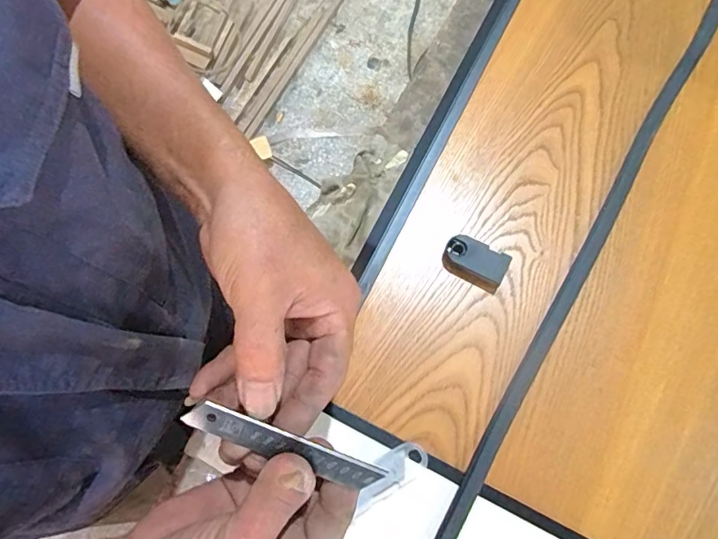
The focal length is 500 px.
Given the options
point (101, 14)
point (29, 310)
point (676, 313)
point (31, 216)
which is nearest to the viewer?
point (31, 216)

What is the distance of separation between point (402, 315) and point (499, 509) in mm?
153

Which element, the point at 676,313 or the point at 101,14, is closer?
the point at 101,14

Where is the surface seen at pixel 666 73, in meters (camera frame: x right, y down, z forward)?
(0.274, -0.175, 0.443)

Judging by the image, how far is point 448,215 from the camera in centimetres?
41.1

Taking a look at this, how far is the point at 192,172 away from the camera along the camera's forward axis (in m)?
0.283

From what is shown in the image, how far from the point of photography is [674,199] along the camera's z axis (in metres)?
0.415

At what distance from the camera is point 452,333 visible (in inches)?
15.10

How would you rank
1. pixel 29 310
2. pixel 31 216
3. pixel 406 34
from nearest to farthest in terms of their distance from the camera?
pixel 31 216 → pixel 29 310 → pixel 406 34

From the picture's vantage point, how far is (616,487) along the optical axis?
0.354 meters

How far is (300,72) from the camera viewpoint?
5.137 feet

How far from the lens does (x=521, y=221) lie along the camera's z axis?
0.411 m

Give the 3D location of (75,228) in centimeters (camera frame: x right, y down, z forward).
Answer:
(-13.1, -1.9, 22.9)

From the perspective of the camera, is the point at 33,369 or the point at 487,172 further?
the point at 487,172

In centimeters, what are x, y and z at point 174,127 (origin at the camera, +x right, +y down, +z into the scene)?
(-10.6, -8.1, 28.4)

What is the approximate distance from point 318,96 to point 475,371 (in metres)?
1.355

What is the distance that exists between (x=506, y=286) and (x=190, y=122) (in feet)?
0.854

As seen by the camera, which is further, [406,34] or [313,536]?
[406,34]

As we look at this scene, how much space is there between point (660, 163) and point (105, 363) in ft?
1.470

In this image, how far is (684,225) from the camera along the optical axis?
0.410 metres

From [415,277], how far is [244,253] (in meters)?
0.186

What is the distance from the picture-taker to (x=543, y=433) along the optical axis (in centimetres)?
36.4

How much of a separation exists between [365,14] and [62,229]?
5.464ft
